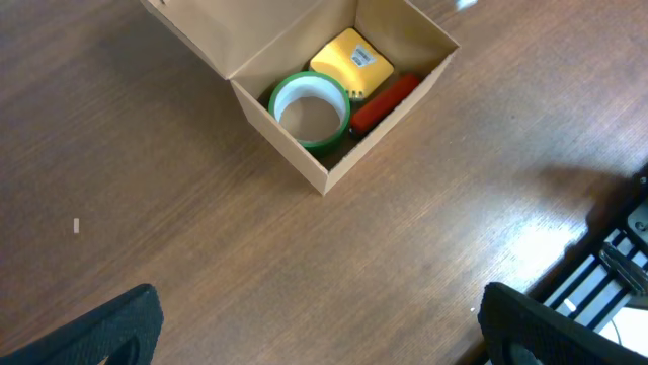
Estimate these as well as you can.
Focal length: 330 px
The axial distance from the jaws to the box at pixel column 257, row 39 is 28.5 centimetres.
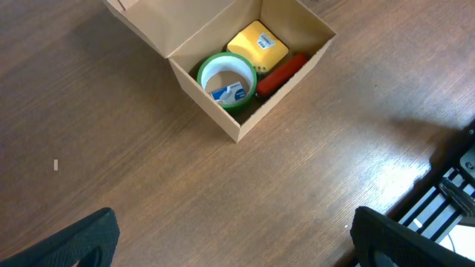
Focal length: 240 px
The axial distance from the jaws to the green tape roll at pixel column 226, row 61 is 32.8 centimetres.
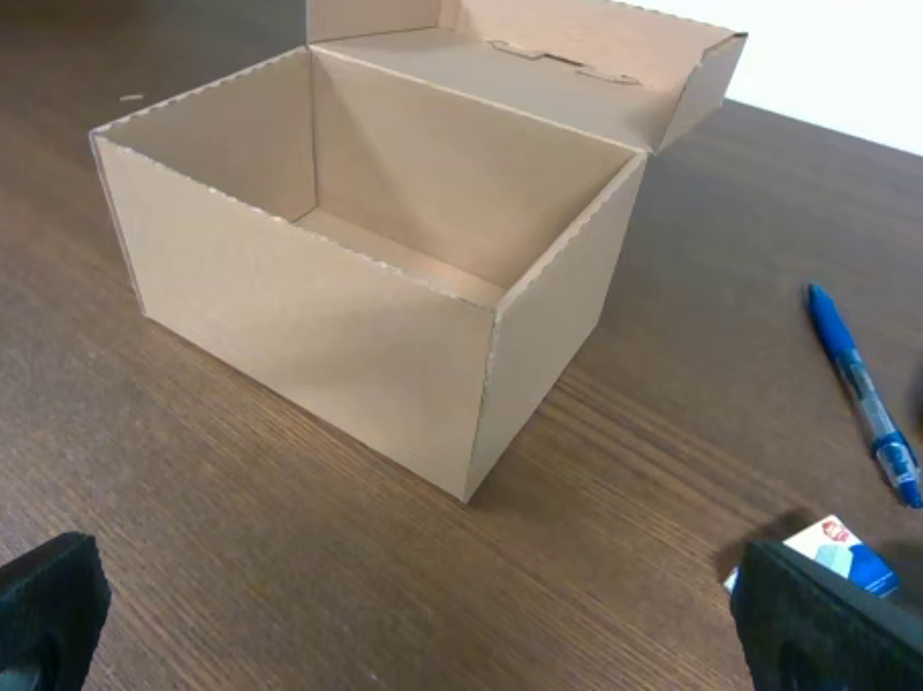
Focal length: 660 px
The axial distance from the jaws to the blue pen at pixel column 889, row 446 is 16.8 centimetres.
